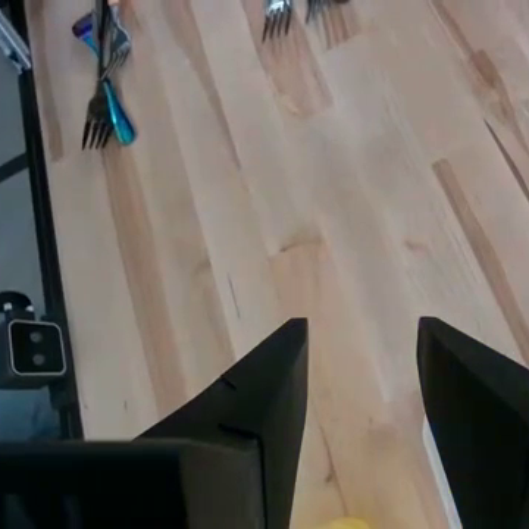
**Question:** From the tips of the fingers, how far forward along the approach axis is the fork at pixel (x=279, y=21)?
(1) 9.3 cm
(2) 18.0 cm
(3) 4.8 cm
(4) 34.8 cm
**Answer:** 4

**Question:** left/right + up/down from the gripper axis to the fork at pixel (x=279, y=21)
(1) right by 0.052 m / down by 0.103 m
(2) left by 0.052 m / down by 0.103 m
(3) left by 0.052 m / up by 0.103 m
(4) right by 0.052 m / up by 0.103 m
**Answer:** 3

